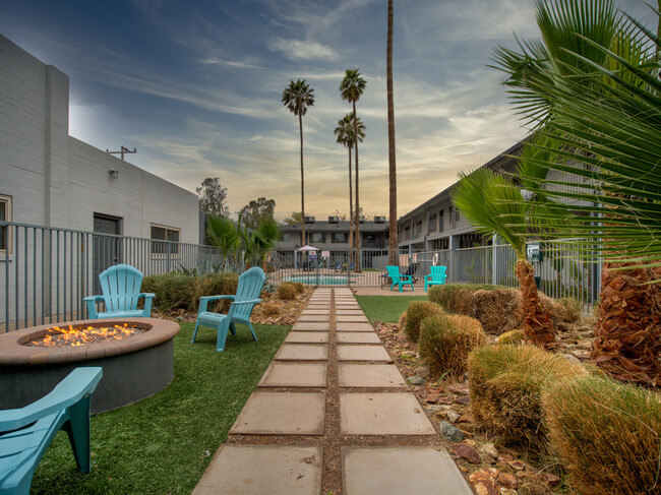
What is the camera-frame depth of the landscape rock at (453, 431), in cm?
216.1
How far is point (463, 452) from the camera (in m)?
1.954
